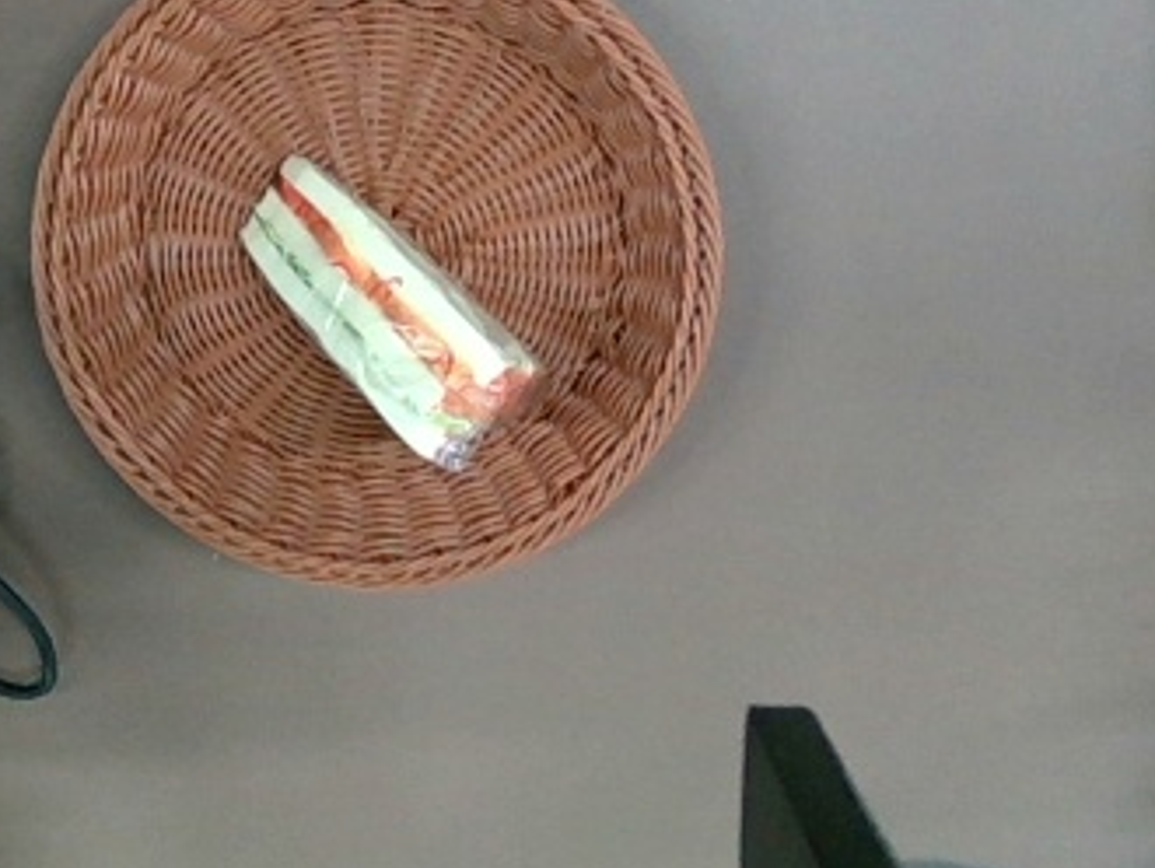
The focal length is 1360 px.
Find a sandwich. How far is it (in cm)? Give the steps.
Pixel: (390, 313)
Endpoints: (333, 358), (426, 259)
Span in the image = √((426 - 333)² + (358 - 259)²) = 136 px
Actual span ≈ 5.5 cm
Distance from the camera = focal length · actual span / span in the image = 1360 · 5.5 / 136 = 55.0 cm
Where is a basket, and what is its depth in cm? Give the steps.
Pixel: (152, 134)
Endpoints: (33, 250), (722, 250)
Span in the image = 722 - 33 = 689 px
Actual span ≈ 29.2 cm
Distance from the camera = focal length · actual span / span in the image = 1360 · 29.2 / 689 = 57.6 cm
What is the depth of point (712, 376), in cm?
64.7
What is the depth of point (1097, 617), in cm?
67.6
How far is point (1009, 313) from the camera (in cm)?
64.2
